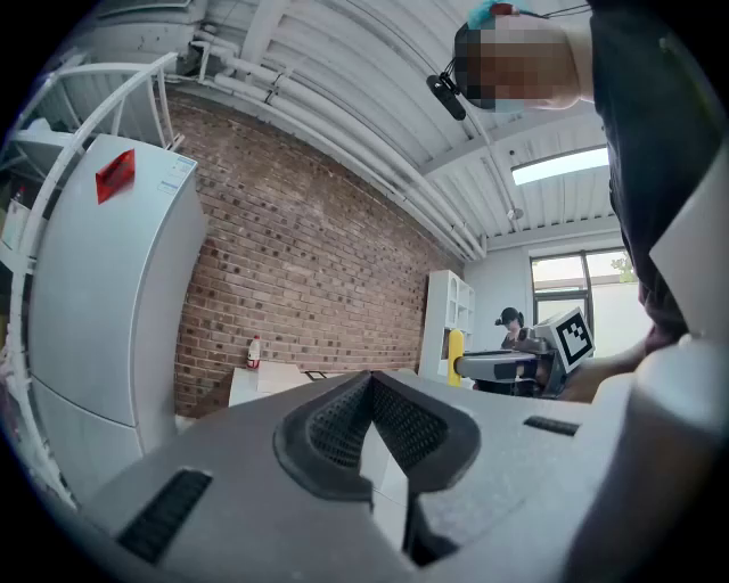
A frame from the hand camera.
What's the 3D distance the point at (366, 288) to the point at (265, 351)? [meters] 0.920m.
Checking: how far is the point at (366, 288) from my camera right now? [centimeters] 149.8cm.
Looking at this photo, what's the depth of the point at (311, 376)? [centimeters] 103.3cm.
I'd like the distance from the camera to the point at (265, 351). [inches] 37.7in.
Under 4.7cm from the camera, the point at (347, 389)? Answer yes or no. No.
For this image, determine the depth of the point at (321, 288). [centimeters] 123.8cm.
